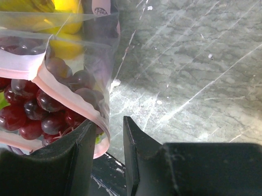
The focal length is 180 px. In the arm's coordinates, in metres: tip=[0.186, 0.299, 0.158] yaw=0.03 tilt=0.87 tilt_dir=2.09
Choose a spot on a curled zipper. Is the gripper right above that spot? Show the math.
Curled zipper: pixel (63, 96)
Spot straight below the gripper: (110, 119)
Error right in the image ≈ -0.006 m
Error up in the image ≈ 0.024 m
Image right, in the arm's axes = (cos(yaw), sin(yaw)) = (cos(0.03), sin(0.03)) = (1.000, 0.030)
Image up, in the arm's axes = (-sin(yaw), cos(yaw)) = (-0.030, 1.000)
Move = error right × image right + error up × image up = -0.006 × (1.000, 0.030) + 0.024 × (-0.030, 1.000) = (-0.007, 0.024) m
Target = tip + move = (0.186, 0.299) + (-0.007, 0.024) = (0.179, 0.323) m
Distance to move = √((-0.007)² + 0.024²) = 0.025 m
Lined up (within 0.02 m)? 0.025 ≥ 0.02, so no
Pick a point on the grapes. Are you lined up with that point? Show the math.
Grapes: pixel (32, 110)
Spot straight below the gripper: (110, 119)
Error right in the image ≈ -0.049 m
Error up in the image ≈ 0.009 m
Image right, in the arm's axes = (cos(yaw), sin(yaw)) = (cos(0.03), sin(0.03)) = (1.000, 0.030)
Image up, in the arm's axes = (-sin(yaw), cos(yaw)) = (-0.030, 1.000)
Move = error right × image right + error up × image up = -0.049 × (1.000, 0.030) + 0.009 × (-0.030, 1.000) = (-0.049, 0.008) m
Target = tip + move = (0.186, 0.299) + (-0.049, 0.008) = (0.137, 0.307) m
Distance to move = √((-0.049)² + 0.008²) = 0.050 m
Lined up (within 0.02 m)? 0.050 ≥ 0.02, so no
